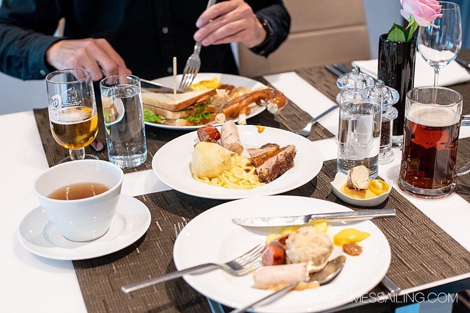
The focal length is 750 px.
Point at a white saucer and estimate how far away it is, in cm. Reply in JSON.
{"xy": [101, 246], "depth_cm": 99.3}
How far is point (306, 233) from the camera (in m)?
0.919
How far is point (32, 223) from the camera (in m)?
1.038
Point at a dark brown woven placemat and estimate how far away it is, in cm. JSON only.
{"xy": [165, 136], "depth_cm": 134.7}
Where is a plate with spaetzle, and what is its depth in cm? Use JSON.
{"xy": [236, 161], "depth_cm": 119.3}
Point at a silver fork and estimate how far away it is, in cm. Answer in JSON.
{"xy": [229, 267], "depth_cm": 91.0}
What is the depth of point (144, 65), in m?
1.789
